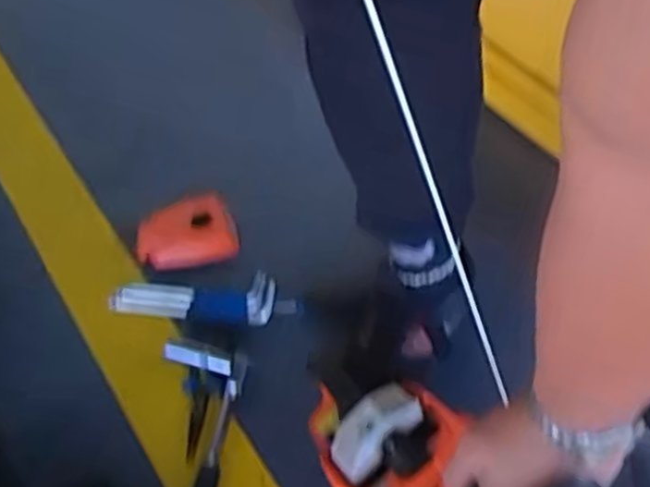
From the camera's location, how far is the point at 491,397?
2.721 feet

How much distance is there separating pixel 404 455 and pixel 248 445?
282 mm

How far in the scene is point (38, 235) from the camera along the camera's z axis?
3.967 ft

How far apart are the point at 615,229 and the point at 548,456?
8.21 inches

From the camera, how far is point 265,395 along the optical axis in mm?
869

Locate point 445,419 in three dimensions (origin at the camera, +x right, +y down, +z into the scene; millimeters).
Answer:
(104, 152, 616)

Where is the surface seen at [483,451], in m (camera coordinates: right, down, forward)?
(0.104, 0.137, 0.466)

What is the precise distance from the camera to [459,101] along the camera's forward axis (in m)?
0.554

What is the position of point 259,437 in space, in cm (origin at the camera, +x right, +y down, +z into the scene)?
(-7.3, 22.3, 83.5)

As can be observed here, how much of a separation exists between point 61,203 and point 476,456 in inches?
39.12

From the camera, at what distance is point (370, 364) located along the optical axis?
799 millimetres

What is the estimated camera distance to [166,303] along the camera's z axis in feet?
3.261

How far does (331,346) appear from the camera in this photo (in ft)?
2.896

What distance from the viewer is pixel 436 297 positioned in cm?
82.4

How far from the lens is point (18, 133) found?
1.299m

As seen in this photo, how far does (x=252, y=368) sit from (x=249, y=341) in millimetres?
37
